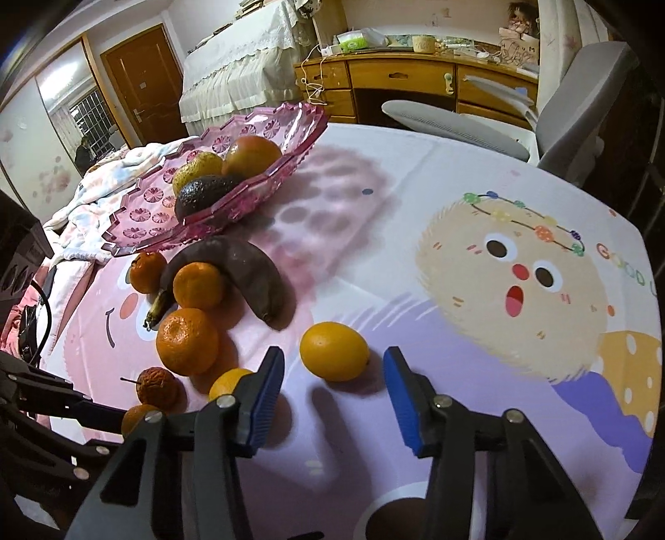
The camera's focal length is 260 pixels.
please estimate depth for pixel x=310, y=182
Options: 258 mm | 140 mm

258 mm

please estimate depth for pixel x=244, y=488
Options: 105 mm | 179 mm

105 mm

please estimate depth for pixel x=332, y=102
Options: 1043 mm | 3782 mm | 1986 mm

1043 mm

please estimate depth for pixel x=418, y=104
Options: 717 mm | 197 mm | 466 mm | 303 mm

303 mm

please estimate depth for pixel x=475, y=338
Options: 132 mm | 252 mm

132 mm

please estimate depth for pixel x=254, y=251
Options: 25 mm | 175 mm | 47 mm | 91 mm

175 mm

